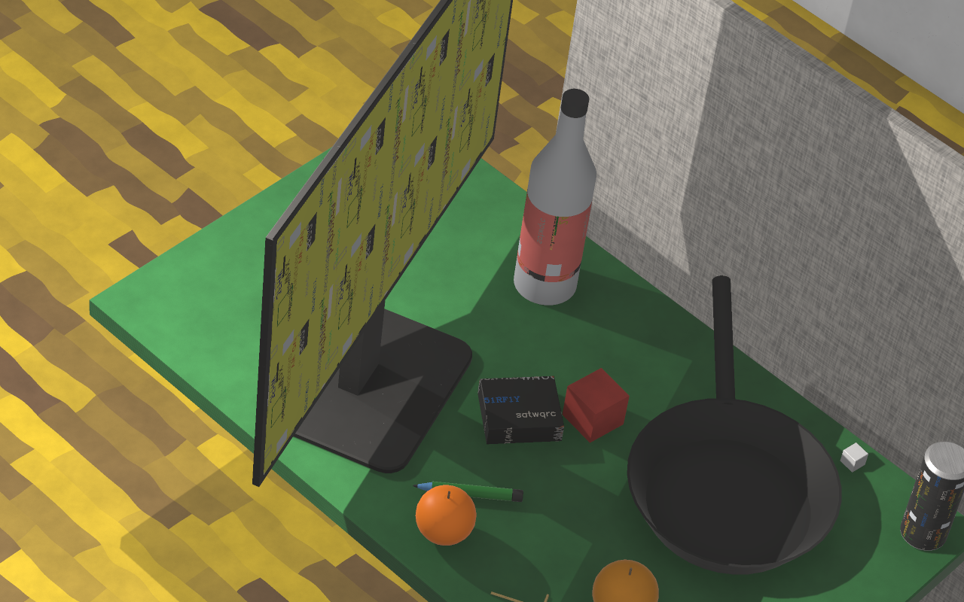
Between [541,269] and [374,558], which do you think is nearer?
[541,269]

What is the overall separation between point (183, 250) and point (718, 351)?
2.116ft

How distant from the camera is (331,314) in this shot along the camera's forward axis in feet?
9.15

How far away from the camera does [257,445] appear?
2732mm

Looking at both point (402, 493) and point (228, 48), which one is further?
point (228, 48)

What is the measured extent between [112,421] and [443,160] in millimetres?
1335

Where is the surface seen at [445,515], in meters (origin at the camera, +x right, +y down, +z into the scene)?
(-0.039, 0.231, 2.893)

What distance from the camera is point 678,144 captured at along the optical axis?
3623mm

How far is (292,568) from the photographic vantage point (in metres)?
4.00

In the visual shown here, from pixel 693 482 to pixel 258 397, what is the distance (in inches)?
23.03

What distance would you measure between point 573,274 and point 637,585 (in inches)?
18.48

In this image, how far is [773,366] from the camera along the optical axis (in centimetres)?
371.8

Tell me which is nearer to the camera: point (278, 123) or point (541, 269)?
point (541, 269)

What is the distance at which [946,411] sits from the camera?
350.7 cm

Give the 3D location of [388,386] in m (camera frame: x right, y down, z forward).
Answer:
(-0.106, 0.097, 3.069)

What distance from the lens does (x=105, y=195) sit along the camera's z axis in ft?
14.73

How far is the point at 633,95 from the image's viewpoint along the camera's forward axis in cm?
363.8
